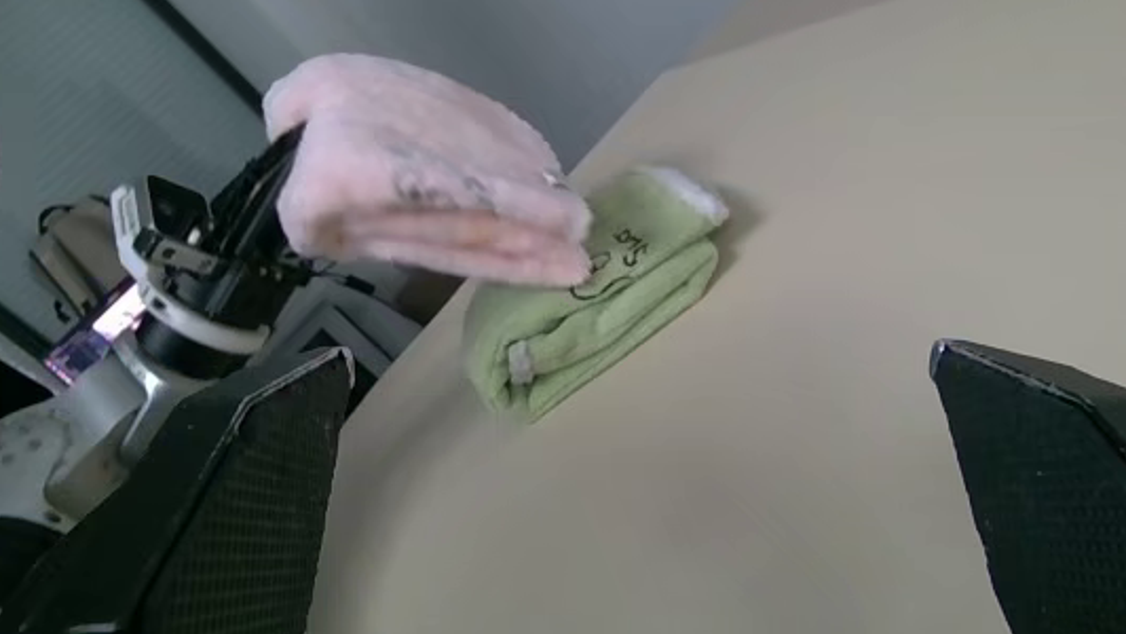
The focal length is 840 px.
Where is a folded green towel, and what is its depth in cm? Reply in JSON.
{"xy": [590, 301], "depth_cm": 45.2}
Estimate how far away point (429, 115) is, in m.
0.410
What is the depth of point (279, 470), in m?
0.078
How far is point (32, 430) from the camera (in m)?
0.407
